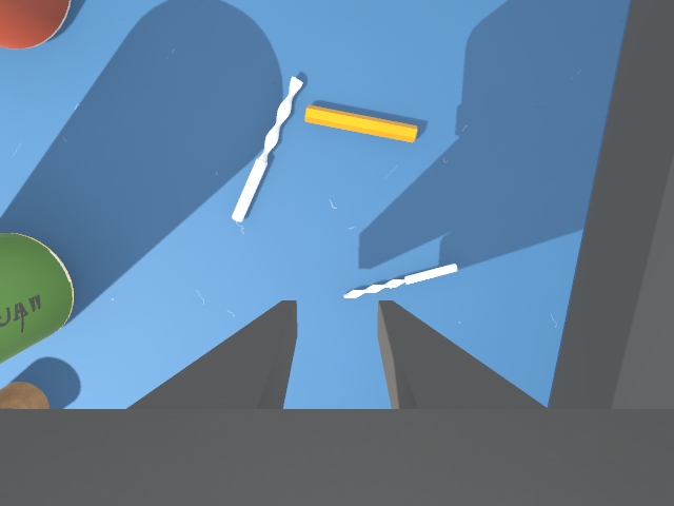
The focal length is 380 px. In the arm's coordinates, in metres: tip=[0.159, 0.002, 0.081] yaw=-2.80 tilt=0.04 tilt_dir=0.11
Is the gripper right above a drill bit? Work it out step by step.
Drill bit: pixel (407, 280)
Spot straight below the gripper: (339, 290)
Error right in the image ≈ 0.031 m
Error up in the image ≈ 0.006 m
Image right, in the arm's axes = (cos(yaw), sin(yaw)) = (cos(-2.80), sin(-2.80)) = (-0.942, -0.335)
Image up, in the arm's axes = (-sin(yaw), cos(yaw)) = (0.335, -0.942)
Move = error right × image right + error up × image up = 0.031 × (-0.942, -0.335) + 0.006 × (0.335, -0.942) = (-0.027, -0.016) m
New position = tip + move = (0.159, 0.002) + (-0.027, -0.016) = (0.132, -0.014) m
Distance to move = √((-0.027)² + (-0.016)²) = 0.031 m
Lined up (within 0.02 m)? 0.031 ≥ 0.02, so no
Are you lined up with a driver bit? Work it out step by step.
Driver bit: pixel (360, 123)
Spot straight below the gripper: (339, 290)
Error right in the image ≈ 0.008 m
Error up in the image ≈ 0.074 m
Image right, in the arm's axes = (cos(yaw), sin(yaw)) = (cos(-2.80), sin(-2.80)) = (-0.942, -0.335)
Image up, in the arm's axes = (-sin(yaw), cos(yaw)) = (0.335, -0.942)
Move = error right × image right + error up × image up = 0.008 × (-0.942, -0.335) + 0.074 × (0.335, -0.942) = (0.017, -0.072) m
New position = tip + move = (0.159, 0.002) + (0.017, -0.072) = (0.176, -0.070) m
Distance to move = √(0.017² + (-0.072)²) = 0.074 m
Lined up (within 0.02 m)? 0.074 ≥ 0.02, so no
